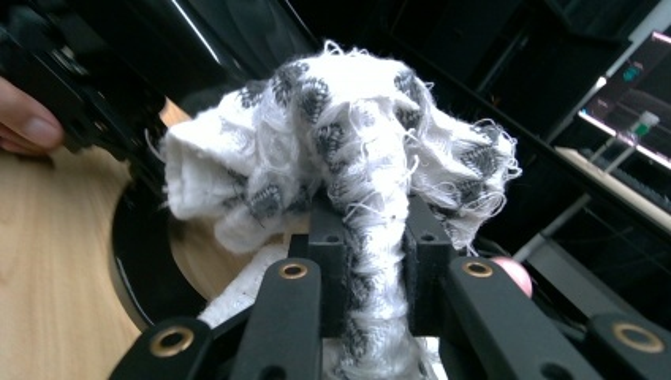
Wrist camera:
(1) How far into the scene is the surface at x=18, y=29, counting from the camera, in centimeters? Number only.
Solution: 18.6
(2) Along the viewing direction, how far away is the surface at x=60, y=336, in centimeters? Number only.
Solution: 19.3
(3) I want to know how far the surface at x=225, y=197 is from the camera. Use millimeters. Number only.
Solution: 118
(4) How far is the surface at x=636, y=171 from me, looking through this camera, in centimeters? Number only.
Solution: 126.4
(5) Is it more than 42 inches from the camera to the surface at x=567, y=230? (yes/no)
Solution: yes
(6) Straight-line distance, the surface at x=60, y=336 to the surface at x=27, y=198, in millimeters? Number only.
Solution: 115
